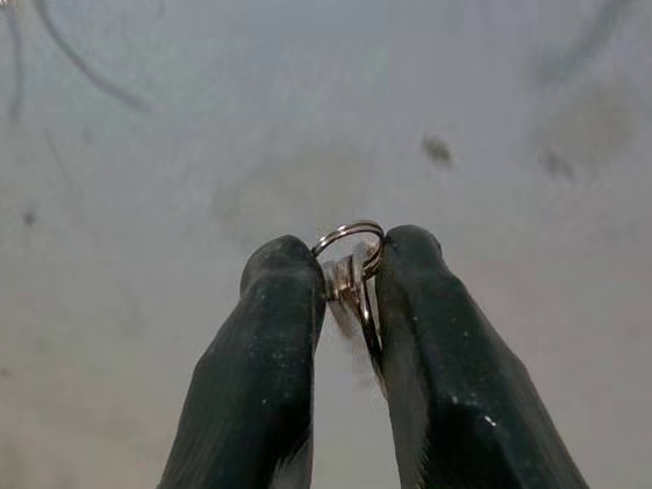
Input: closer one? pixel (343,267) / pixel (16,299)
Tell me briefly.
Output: Pixel (343,267) is closer.
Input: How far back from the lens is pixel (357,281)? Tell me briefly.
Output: 10.2 centimetres, roughly.
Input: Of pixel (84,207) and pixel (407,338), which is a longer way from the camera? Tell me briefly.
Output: Pixel (84,207) is the more distant one.
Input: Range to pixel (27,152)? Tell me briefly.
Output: Approximately 22.7 centimetres.
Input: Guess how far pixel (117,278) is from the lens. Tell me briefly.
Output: I'd say 25.5 centimetres.
